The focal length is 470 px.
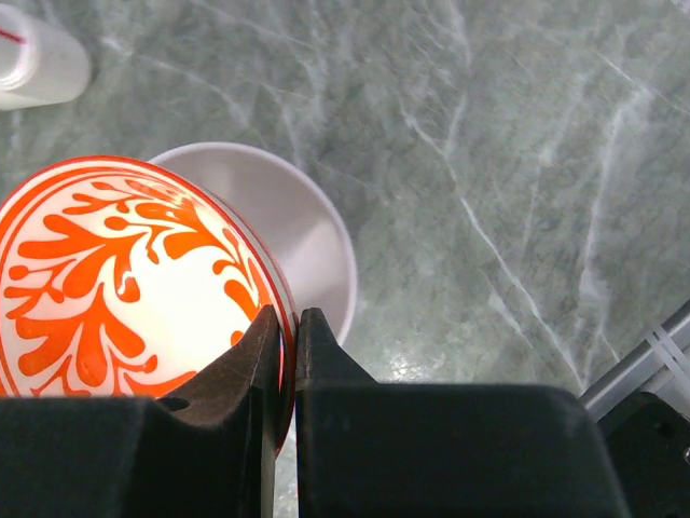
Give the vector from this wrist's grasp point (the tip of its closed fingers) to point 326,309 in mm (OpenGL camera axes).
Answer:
(6, -7, -84)

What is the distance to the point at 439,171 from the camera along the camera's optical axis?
22.5 cm

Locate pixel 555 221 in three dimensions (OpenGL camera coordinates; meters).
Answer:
(0.099, 0.018, -0.227)

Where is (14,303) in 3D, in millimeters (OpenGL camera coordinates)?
(-115, -16, -153)

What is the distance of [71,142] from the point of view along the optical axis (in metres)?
0.233

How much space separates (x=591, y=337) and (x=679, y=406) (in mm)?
55

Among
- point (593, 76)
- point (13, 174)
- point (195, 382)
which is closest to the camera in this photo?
point (195, 382)

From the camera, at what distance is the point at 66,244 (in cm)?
16.0

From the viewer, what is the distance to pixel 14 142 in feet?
0.769

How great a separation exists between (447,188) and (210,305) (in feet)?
0.405

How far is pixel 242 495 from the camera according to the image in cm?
6.1

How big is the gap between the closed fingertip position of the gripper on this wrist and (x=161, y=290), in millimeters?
63

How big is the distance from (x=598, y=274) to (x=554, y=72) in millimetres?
96

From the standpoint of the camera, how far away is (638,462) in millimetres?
237

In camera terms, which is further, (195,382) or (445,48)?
(445,48)

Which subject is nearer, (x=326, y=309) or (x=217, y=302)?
(x=217, y=302)

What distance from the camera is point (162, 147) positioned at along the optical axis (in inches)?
9.07

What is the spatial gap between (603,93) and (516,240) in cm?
7.4

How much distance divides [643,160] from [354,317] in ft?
0.498

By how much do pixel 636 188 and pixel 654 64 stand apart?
0.176 ft

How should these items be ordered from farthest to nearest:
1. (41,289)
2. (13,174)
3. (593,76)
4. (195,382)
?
(13,174)
(593,76)
(41,289)
(195,382)

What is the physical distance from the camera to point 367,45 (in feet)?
0.711

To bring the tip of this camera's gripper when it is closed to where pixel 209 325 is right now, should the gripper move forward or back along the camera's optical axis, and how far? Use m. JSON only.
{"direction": "forward", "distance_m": 0.031}

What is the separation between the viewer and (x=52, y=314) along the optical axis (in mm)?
163

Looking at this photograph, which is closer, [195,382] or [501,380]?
[195,382]

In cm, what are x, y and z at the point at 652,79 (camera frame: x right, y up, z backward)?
(13.5, 7.9, -21.4)

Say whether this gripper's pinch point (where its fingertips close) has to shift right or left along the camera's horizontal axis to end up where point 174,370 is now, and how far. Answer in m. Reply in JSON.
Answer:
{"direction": "left", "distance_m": 0.052}
